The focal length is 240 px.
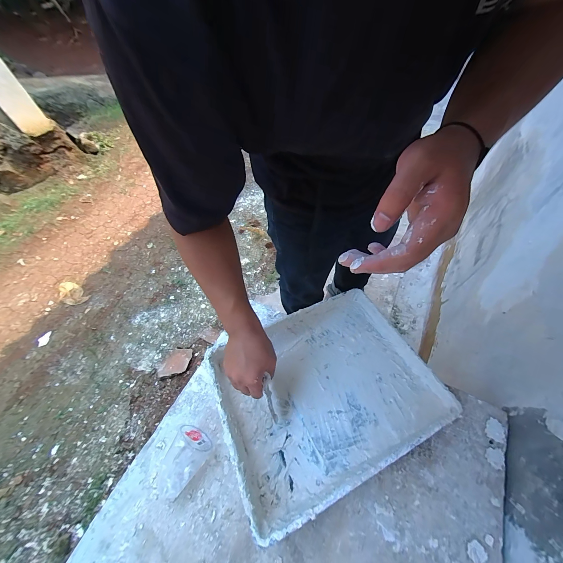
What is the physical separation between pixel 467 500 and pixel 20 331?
6.469 feet

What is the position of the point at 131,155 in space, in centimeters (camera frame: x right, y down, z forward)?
(-139.2, -116.9, 224.3)

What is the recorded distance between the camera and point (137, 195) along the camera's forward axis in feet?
6.309

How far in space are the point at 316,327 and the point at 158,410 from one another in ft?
3.138

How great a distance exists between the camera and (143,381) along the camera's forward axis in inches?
44.18

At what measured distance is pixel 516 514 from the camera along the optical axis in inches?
13.27

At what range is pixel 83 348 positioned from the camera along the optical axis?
1.224m

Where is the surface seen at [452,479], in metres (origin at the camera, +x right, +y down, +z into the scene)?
(0.263, 0.304, 0.370)

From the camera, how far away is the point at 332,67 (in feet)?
0.741

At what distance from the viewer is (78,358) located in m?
1.196

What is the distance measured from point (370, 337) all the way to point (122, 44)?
51.7 cm

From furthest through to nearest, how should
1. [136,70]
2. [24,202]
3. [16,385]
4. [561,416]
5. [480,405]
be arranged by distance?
[24,202] > [16,385] > [480,405] > [561,416] > [136,70]

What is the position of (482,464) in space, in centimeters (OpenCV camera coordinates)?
(31.1, 28.4, 37.4)

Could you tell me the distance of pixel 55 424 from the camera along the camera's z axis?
3.434ft

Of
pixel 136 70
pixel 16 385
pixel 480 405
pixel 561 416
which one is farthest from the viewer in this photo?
pixel 16 385

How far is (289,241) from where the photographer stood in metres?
0.520

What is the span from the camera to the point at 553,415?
0.343 metres

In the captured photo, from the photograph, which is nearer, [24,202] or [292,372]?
[292,372]

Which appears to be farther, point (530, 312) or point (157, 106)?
point (530, 312)

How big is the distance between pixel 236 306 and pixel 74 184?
2496mm

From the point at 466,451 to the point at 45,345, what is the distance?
175.6 centimetres

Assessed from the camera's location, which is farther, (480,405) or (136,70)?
(480,405)

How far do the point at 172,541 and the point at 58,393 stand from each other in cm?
115.5
